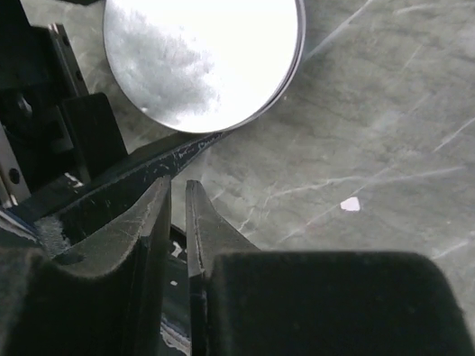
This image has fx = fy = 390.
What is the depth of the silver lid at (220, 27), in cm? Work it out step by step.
Physical size ≈ 8.2 cm
Opposite edges: (104, 27), (304, 27)
Size in pixels = 304 - 104 = 200 px
Distance from the camera = focal length * physical size / size in pixels = 390 * 8.2 / 200 = 16.0 cm
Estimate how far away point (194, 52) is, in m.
0.15
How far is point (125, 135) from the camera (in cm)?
25.3
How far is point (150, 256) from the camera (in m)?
0.09
